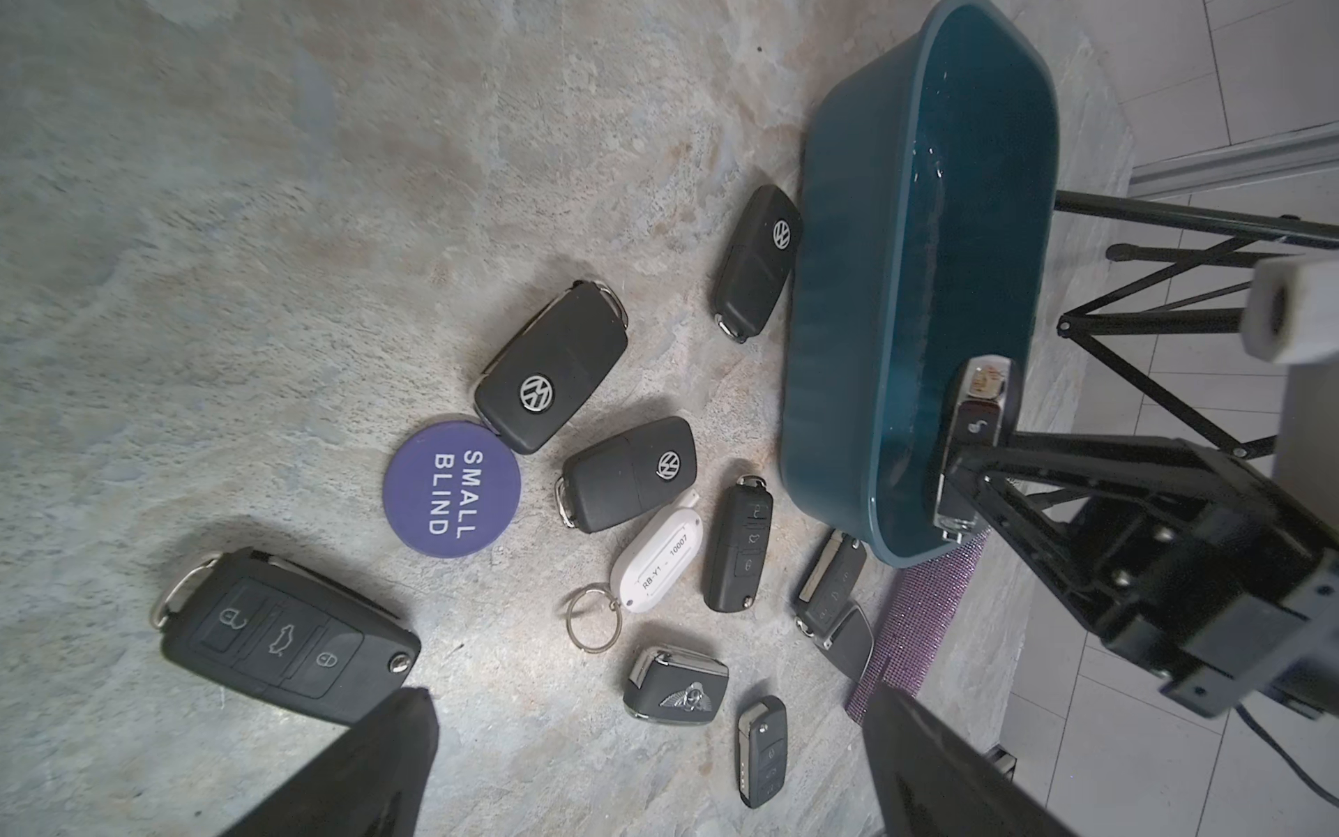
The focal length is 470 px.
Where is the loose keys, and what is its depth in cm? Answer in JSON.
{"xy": [549, 370], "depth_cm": 16.8}
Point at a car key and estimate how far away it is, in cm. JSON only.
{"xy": [973, 435], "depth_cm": 23.7}
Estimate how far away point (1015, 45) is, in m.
0.23
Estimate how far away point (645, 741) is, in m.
0.24
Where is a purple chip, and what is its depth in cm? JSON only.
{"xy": [450, 485], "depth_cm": 16.7}
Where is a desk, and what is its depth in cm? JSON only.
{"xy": [218, 291], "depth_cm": 12.7}
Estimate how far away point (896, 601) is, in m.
0.36
